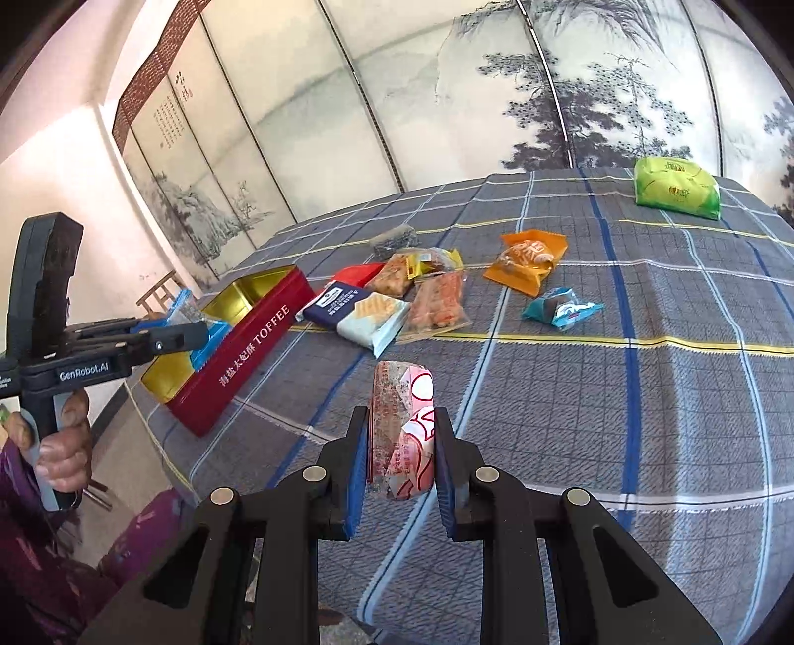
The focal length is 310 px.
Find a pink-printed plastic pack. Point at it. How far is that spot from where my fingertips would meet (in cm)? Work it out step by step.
Where the fingertips would meet: at (400, 420), depth ≈ 12.9 cm
Pink-printed plastic pack: at (401, 408), depth ≈ 10.6 cm
Ahead = object depth - fingertip depth = 10.6 - 12.9 = -2.3 cm
Right of the fingertips ≈ 0.0 cm
Down from the fingertips ≈ -1.1 cm
Straight-line distance = √(ahead² + right² + down²) = √((-2.3)² + 0.0² + (-1.1)²) = 2.5 cm
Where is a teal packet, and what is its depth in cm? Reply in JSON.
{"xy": [558, 307], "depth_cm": 18.1}
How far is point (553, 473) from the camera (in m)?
0.130
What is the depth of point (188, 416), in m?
0.238
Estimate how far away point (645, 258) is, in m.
0.215
